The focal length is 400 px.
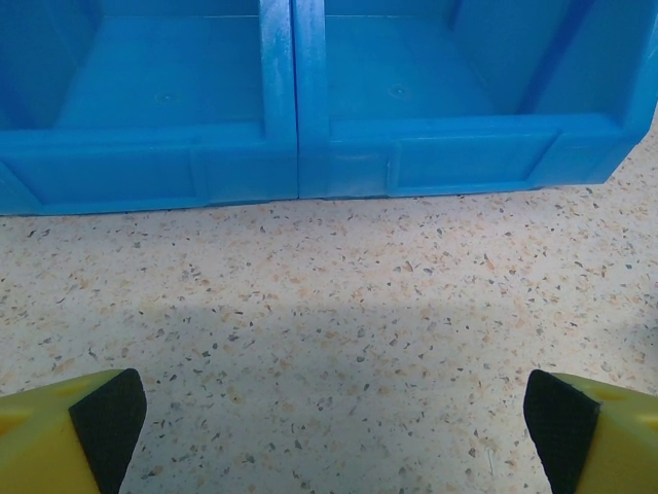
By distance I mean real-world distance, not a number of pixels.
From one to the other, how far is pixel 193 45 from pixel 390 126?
0.672ft

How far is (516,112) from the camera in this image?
0.245 m

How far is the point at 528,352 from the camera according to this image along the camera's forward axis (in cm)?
16.9

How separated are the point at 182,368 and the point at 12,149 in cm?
10.4

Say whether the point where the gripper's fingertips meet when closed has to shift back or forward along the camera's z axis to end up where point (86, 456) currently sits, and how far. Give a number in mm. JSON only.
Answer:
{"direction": "back", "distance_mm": 20}

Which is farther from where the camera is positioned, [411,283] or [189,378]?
[411,283]

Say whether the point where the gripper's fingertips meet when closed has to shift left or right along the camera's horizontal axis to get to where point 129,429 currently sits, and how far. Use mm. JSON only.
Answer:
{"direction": "left", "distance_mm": 45}

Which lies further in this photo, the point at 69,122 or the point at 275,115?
the point at 69,122

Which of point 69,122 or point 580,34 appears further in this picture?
point 69,122

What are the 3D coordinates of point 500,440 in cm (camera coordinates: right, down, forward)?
(6.4, 7.2, 14.7)

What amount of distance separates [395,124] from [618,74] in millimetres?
105

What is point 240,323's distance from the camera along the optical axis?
0.170m

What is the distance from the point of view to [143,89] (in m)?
0.260

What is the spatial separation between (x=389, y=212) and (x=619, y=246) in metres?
0.120

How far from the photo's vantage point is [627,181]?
23.6cm

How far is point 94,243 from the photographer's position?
0.191 meters

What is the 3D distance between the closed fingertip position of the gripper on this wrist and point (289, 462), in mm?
64

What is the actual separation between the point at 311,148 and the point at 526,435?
0.451ft

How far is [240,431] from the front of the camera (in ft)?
0.475

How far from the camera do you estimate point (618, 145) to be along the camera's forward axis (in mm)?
181

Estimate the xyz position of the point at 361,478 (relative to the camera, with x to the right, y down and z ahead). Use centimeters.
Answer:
(1.1, 8.0, 13.8)

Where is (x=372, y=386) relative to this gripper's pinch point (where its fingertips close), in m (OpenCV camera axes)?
(0.016, 0.021, 0.064)

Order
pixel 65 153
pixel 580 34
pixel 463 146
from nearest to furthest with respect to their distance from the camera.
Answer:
1. pixel 65 153
2. pixel 463 146
3. pixel 580 34

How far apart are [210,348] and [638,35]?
22.0cm

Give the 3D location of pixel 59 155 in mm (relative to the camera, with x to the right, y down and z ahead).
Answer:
(-102, -34, 150)

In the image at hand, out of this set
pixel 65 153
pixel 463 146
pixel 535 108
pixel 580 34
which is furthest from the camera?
pixel 535 108

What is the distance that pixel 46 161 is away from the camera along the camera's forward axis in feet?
0.494
